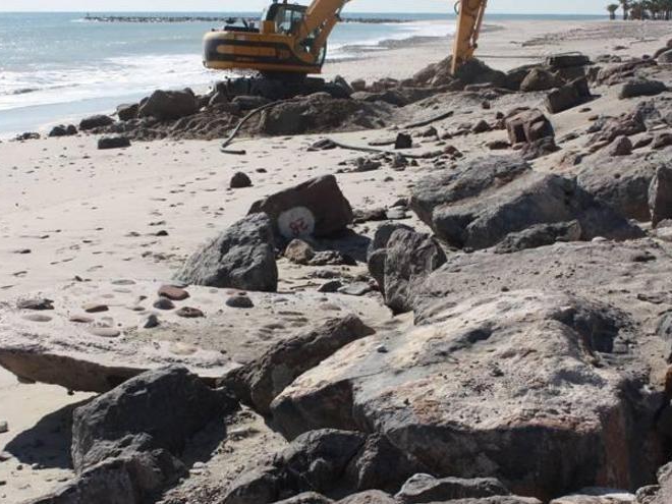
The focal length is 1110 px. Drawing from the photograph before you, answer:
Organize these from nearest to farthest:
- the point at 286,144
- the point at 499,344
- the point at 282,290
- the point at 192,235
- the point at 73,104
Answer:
the point at 499,344 → the point at 282,290 → the point at 192,235 → the point at 286,144 → the point at 73,104

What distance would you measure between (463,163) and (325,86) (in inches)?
549

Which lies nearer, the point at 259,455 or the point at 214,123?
the point at 259,455

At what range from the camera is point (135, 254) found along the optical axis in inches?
330

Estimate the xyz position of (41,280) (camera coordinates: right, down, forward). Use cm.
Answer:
(-207, 20, 771)

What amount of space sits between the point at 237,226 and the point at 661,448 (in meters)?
3.88

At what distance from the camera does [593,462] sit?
126 inches

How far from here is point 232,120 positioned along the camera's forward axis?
18228 mm

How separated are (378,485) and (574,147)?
8.03 metres

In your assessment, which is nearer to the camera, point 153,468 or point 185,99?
point 153,468

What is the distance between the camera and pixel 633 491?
3.38m

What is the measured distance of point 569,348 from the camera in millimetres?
3715

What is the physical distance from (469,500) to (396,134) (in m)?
12.7

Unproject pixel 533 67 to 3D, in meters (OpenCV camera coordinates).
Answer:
(3.75, -3.51, 21.15)

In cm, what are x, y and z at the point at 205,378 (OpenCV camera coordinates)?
(-57, 55, 476)

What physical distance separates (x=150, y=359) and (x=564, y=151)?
6732 millimetres

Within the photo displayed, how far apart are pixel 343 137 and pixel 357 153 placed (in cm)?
249

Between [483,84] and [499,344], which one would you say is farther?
[483,84]

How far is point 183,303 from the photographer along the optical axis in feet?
19.2

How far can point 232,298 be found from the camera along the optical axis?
19.5ft

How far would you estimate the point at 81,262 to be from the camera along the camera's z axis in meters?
8.21

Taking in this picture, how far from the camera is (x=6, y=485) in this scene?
425 centimetres

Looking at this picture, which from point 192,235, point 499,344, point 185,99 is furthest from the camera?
point 185,99
